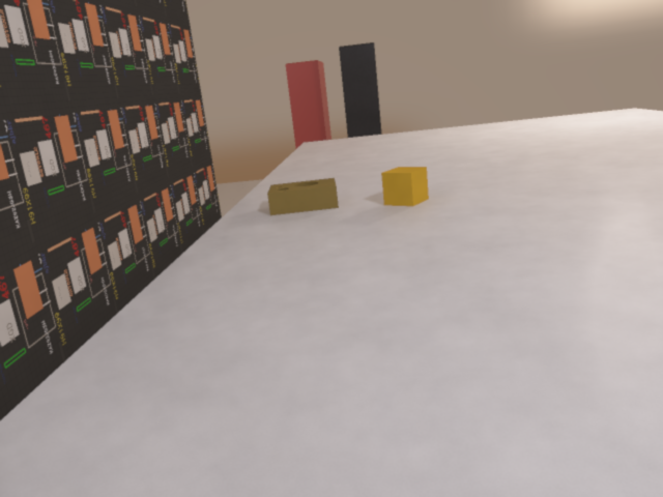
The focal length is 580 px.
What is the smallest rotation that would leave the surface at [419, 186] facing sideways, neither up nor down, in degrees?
0
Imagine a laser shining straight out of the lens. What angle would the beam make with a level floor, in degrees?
16
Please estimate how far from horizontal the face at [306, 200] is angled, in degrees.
90
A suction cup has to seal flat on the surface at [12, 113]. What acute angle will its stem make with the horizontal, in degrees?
0
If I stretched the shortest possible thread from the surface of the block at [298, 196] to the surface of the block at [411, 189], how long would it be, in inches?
2.3
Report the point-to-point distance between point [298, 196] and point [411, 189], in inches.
5.5
